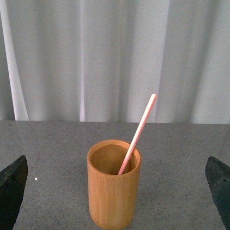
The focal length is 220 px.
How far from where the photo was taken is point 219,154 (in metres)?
0.552

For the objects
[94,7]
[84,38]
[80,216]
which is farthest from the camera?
[84,38]

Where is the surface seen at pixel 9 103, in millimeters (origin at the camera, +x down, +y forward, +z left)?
(-35, 646, 329)

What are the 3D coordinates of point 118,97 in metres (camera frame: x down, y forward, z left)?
(-0.053, 0.652, -0.009)

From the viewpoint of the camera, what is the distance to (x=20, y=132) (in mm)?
595

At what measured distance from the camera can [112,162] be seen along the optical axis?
0.380m

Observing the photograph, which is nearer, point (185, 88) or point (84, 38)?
point (84, 38)

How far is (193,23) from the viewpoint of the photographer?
1.765 ft

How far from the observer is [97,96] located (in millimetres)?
616

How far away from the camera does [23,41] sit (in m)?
0.515

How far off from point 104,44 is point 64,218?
399 millimetres

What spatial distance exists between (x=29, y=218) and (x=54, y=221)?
1.77 inches

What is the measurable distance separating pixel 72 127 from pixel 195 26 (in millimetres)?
416

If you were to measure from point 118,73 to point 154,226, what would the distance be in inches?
15.29

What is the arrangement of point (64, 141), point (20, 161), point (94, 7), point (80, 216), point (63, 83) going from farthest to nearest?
1. point (63, 83)
2. point (64, 141)
3. point (94, 7)
4. point (80, 216)
5. point (20, 161)

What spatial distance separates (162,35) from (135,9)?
3.55 inches

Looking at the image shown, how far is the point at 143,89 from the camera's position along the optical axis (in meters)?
0.610

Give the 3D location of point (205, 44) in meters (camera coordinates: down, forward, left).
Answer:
(-0.179, 0.569, -0.229)

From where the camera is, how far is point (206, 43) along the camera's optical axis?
22.37 inches

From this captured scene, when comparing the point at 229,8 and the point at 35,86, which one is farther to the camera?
the point at 35,86

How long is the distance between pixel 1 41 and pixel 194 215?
1.971 feet

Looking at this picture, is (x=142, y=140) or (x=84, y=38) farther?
(x=142, y=140)

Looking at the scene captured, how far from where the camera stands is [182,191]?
0.447 m
